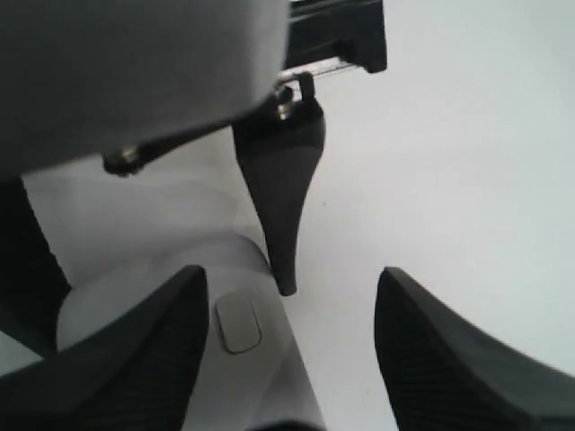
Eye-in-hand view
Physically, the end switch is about 1.9 centimeters in length.
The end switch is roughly 1.2 centimeters across.
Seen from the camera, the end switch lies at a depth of 14.5 centimeters.
